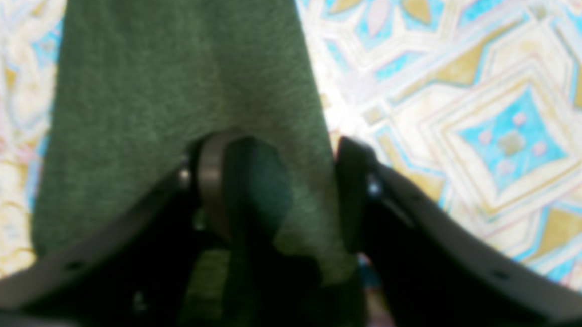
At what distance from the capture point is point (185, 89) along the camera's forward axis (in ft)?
0.39

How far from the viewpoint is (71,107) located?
127 millimetres

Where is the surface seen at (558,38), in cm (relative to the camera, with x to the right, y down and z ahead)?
(9.7, -4.6, 10.2)

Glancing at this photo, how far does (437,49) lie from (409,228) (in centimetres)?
7.9

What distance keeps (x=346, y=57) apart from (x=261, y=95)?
1.56 inches

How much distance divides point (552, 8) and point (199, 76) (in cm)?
13.7

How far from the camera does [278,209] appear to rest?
0.346 ft

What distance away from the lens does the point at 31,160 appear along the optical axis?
14.3 centimetres

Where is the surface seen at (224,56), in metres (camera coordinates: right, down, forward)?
(-0.028, -0.045, 0.115)

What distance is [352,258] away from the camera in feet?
0.33

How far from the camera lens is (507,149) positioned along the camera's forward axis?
10.3 cm

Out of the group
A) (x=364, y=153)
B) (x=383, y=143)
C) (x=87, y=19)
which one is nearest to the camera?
(x=364, y=153)

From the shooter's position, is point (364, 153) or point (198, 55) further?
point (198, 55)

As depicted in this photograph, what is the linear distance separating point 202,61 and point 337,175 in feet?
0.24

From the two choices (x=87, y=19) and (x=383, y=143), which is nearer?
(x=383, y=143)

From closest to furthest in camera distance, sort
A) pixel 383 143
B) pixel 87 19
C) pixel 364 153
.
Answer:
1. pixel 364 153
2. pixel 383 143
3. pixel 87 19

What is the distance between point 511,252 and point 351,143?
0.07 metres

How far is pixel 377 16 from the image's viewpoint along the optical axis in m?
0.12

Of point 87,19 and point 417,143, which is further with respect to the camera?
point 87,19

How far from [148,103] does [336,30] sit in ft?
0.29

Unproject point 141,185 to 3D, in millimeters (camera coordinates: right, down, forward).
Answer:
(-65, 10, 117)

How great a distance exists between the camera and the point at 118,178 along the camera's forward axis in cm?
11.9

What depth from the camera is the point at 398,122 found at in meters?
0.11
